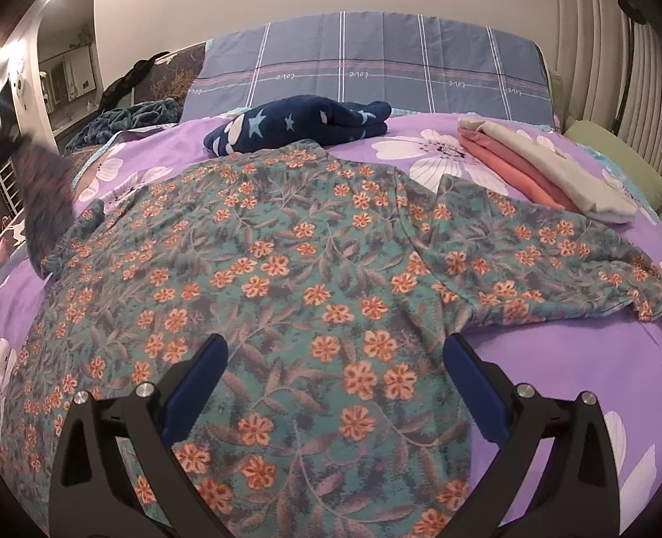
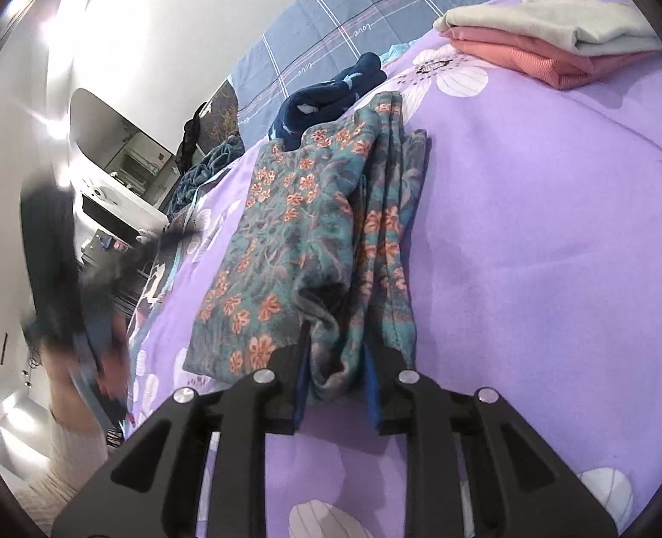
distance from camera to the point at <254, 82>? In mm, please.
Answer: Close to 872 mm.
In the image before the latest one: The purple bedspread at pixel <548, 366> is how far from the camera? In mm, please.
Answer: About 111 mm from the camera.
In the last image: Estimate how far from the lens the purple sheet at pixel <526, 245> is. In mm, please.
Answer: Somewhere near 85 mm.
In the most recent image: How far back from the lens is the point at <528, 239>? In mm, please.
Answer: Approximately 85 mm.
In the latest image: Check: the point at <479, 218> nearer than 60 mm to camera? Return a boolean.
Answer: false
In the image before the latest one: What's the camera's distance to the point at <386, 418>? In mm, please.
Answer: About 116 mm from the camera.
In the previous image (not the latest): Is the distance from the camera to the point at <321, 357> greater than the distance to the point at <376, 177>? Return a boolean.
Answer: false
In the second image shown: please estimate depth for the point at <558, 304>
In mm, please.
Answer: 64 mm, roughly.
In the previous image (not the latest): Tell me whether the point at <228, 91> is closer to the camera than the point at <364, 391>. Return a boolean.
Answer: false
